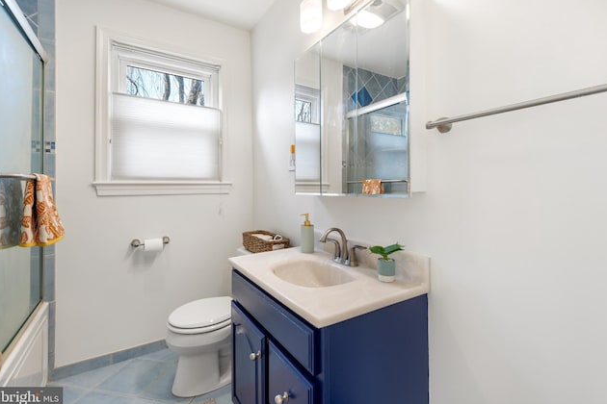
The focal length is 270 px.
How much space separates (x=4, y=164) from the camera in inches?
44.3

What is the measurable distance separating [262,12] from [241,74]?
1.58ft

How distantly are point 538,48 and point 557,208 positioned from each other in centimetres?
43

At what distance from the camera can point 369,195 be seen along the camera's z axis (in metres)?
1.10

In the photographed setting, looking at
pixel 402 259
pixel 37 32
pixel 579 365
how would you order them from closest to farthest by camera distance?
pixel 579 365 → pixel 402 259 → pixel 37 32

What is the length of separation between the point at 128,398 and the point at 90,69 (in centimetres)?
201

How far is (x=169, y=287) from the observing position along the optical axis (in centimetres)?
201

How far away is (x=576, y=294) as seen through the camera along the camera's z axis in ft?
2.18

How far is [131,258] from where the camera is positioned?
1882 millimetres

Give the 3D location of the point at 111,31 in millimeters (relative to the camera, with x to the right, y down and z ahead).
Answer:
(-1268, -1128, 1794)

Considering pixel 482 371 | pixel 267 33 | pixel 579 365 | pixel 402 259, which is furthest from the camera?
pixel 267 33

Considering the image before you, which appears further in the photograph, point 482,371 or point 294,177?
point 294,177

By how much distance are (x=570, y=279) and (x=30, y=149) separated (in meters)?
2.27

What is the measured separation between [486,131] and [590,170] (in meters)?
0.26

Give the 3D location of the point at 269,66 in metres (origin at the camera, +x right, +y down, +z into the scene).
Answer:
(-0.26, -1.02, 2.04)

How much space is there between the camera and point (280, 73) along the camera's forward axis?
6.20 feet

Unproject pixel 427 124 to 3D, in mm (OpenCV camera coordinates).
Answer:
(434, -272, 949)

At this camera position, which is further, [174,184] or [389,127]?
[174,184]

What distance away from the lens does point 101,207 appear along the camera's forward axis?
1.78m

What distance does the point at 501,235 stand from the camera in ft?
2.62

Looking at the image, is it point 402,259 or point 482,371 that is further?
point 402,259

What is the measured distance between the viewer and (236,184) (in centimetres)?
227

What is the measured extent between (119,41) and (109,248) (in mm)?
1388
